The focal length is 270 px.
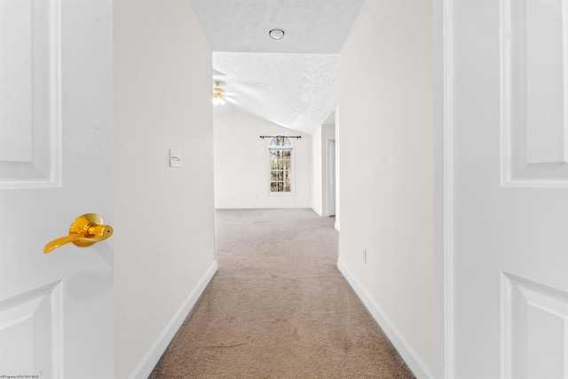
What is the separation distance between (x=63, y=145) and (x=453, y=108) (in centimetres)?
83

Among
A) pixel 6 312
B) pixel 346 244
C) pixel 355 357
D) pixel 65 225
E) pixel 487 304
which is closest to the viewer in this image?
pixel 6 312

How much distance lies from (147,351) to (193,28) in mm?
2234

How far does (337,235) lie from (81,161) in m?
4.33

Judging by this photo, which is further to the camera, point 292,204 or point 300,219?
point 292,204

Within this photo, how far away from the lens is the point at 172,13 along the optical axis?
1704 millimetres

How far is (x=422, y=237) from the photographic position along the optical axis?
4.09 feet

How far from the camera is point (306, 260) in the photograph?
3.19 meters

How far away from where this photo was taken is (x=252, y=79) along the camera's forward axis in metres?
4.79

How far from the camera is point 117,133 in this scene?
43.4 inches

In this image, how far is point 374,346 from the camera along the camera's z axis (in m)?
1.55

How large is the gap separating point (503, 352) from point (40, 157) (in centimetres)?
96

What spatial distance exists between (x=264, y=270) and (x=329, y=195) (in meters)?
4.51

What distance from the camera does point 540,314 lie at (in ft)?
1.60

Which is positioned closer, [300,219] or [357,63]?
[357,63]

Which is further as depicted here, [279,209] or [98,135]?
[279,209]

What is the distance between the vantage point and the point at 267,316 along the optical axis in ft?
6.24

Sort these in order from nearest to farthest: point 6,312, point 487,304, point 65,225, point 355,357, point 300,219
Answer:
point 6,312 → point 65,225 → point 487,304 → point 355,357 → point 300,219

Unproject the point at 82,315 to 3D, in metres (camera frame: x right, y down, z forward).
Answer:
(-0.38, 0.24, 0.51)

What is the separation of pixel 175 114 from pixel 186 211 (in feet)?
2.27

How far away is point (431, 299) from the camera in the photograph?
1176 mm

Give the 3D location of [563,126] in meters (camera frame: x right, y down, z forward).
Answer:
(0.48, -0.11, 0.46)

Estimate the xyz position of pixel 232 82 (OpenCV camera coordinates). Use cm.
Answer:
(-101, -212, 528)
